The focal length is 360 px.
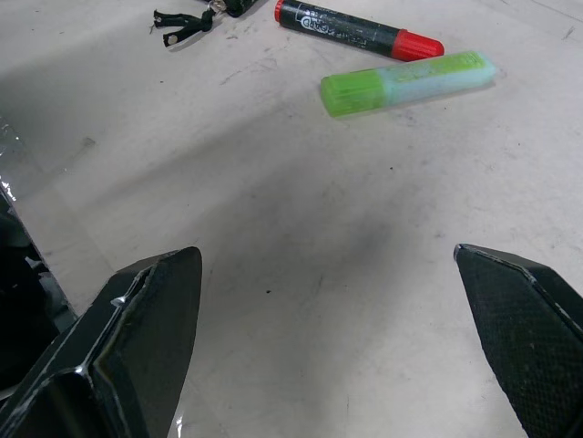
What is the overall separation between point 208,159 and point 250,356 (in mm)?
103

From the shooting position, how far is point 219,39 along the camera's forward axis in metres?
0.242

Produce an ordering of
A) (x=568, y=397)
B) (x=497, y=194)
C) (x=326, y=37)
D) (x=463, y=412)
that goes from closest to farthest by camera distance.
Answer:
(x=568, y=397) < (x=463, y=412) < (x=497, y=194) < (x=326, y=37)

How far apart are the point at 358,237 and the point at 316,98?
9.3cm

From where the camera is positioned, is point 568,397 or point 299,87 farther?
point 299,87

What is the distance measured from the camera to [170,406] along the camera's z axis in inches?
2.86

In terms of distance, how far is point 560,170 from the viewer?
17.7 cm

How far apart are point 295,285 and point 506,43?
8.17 inches

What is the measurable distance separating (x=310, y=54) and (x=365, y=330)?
175mm

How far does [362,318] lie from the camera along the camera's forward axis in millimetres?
143

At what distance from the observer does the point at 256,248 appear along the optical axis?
0.161 m

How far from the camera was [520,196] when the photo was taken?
6.73 inches

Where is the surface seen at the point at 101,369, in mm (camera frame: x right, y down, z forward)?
(-29, 23, 56)

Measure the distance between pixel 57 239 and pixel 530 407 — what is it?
18.7 cm

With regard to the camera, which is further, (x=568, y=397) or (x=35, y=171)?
(x=35, y=171)

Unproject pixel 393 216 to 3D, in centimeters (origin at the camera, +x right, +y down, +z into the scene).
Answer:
(5.0, -0.1, 16.8)

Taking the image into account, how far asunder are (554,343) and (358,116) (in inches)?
6.21

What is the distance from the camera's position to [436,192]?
17.4 cm

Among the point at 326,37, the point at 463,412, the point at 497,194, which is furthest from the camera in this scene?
the point at 326,37

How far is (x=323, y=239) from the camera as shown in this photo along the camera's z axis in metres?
0.163

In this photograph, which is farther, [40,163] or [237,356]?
[40,163]

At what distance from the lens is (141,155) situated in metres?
0.193

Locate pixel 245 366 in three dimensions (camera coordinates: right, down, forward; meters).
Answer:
(-0.015, 0.055, 0.135)
